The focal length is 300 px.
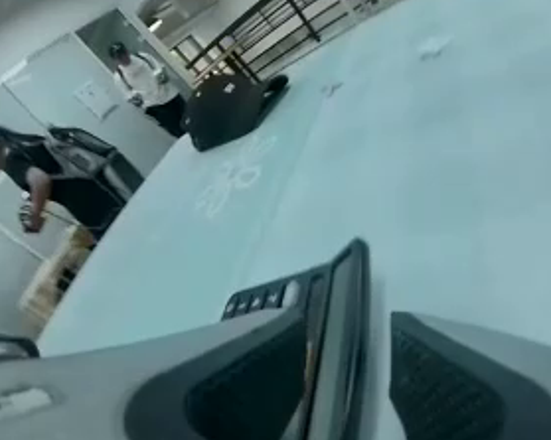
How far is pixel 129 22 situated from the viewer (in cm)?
354.0

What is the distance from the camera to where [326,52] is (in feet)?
1.74

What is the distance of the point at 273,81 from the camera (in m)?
0.51

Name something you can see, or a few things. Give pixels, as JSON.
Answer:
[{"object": "calculator", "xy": [328, 358]}]

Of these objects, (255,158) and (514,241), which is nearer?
(514,241)

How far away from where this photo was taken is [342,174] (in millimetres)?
254

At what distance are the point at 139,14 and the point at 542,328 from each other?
5.17 m

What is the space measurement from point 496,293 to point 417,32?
14.45 inches

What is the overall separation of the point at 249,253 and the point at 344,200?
10.4cm

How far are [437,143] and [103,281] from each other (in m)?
0.63

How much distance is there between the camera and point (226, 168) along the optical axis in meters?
0.48

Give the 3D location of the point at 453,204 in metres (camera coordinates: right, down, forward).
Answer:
(0.104, -0.006, 0.157)

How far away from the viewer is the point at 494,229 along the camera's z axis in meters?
0.13

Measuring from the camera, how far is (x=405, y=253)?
6.50 inches

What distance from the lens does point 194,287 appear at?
0.32 m

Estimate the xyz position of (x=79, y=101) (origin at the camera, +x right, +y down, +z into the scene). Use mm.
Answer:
(-2264, -1211, 3067)

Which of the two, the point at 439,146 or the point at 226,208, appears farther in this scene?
the point at 226,208

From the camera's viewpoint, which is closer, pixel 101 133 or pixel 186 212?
pixel 186 212
